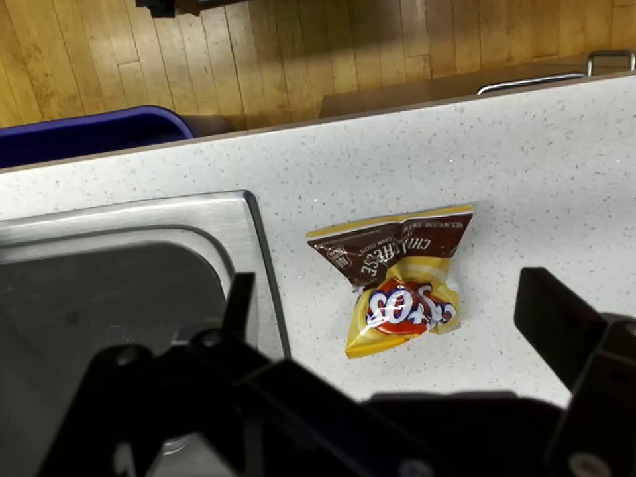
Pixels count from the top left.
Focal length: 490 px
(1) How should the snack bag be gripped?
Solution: Grip it gently so the bag doesn't burst and its contents aren't crushed.
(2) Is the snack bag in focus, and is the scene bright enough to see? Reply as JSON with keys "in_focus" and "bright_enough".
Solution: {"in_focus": true, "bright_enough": true}
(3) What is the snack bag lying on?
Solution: A speckled white countertop
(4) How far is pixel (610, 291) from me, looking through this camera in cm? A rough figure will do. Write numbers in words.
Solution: forty-three centimetres
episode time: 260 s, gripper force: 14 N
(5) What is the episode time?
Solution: The episode time is 260 s.
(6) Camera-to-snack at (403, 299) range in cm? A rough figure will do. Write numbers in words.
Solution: thirty-eight centimetres
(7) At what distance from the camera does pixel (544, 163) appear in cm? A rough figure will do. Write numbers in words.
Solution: thirty-nine centimetres
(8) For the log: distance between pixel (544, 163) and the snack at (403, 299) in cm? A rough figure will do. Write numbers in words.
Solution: fifteen centimetres
